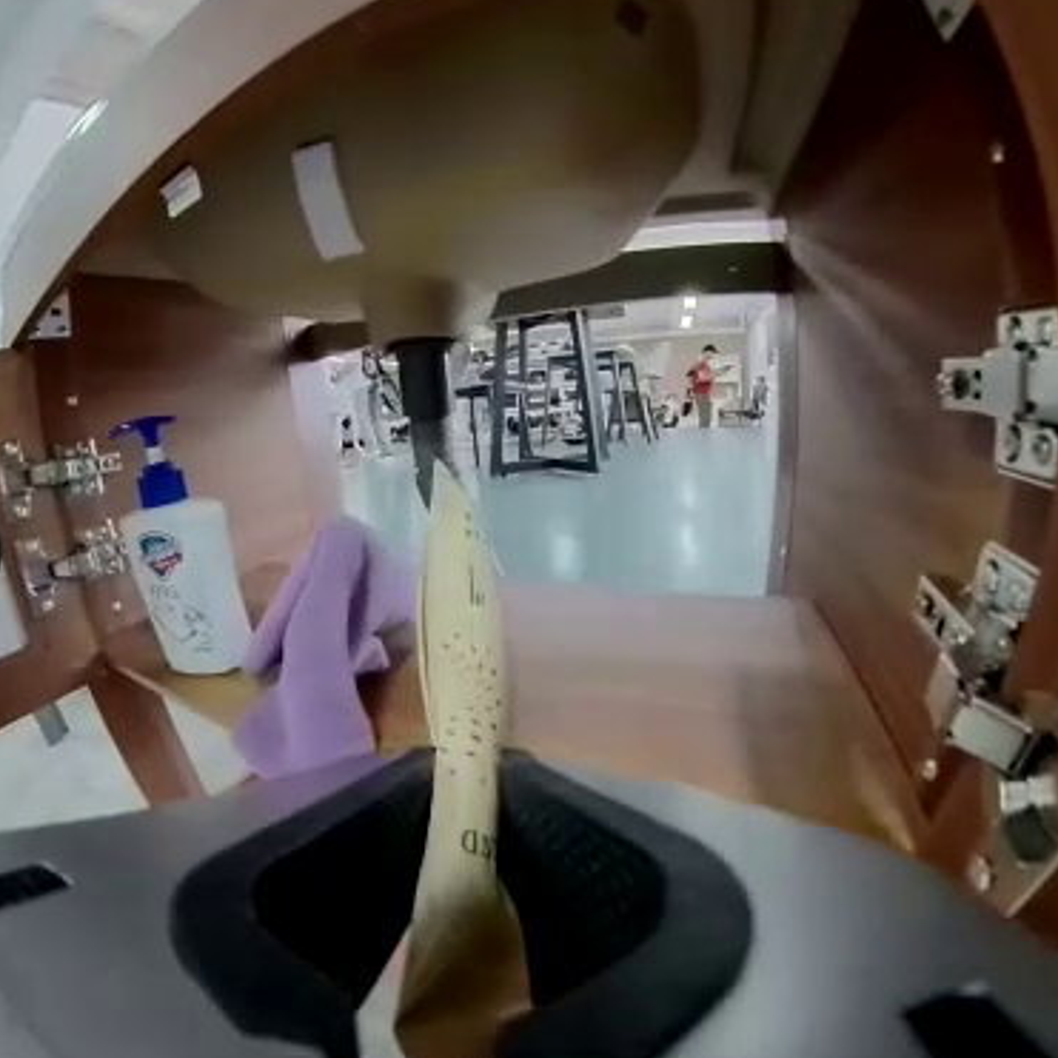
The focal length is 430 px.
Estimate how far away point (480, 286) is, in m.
0.268
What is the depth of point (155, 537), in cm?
22.5
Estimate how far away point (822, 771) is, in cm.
13.8
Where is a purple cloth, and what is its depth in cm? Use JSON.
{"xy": [349, 591], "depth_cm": 18.8}
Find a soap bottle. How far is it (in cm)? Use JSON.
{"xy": [178, 546], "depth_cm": 22.8}
